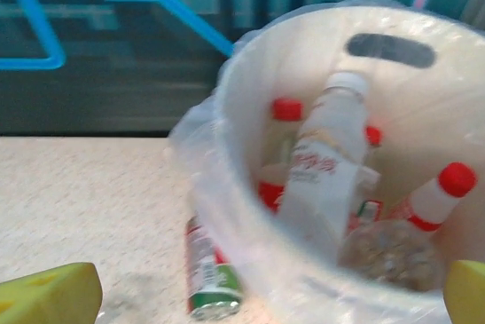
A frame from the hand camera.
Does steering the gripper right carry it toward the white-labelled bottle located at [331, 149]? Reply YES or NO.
YES
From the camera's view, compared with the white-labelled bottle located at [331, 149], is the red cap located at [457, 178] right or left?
right
